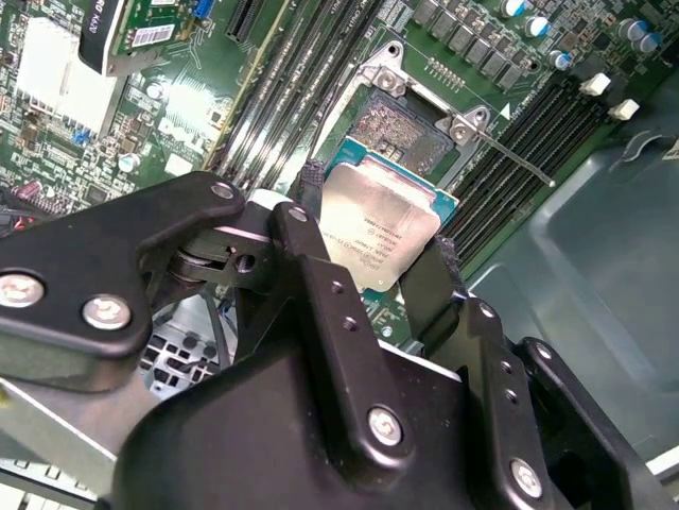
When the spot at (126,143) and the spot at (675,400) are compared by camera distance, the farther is the spot at (126,143).
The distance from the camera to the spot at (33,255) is 6.2 centimetres.
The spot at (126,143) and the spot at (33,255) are 19.3 centimetres apart.
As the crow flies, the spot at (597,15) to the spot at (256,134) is 17.3 centimetres.
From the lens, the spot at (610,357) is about 16.1 centimetres away.
